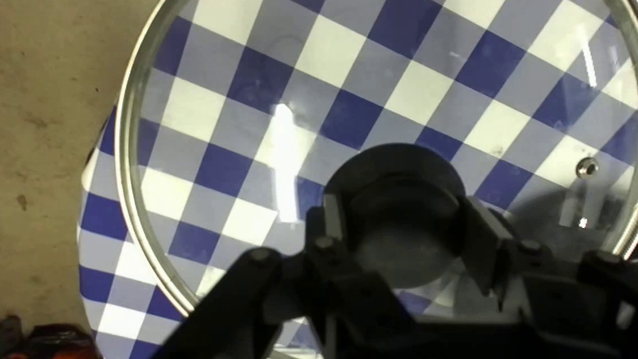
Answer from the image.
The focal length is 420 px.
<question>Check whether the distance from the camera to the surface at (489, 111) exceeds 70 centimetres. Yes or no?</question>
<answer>no</answer>
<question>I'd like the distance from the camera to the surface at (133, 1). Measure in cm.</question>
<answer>approx. 100.7 centimetres</answer>
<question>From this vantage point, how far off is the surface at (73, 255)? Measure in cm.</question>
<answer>approx. 139.1 centimetres</answer>
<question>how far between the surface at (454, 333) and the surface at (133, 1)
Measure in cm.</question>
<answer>approx. 113.1 centimetres</answer>
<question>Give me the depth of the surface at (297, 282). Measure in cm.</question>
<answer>approx. 11.6 centimetres</answer>
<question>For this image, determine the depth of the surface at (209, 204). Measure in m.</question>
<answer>approx. 0.391 metres</answer>
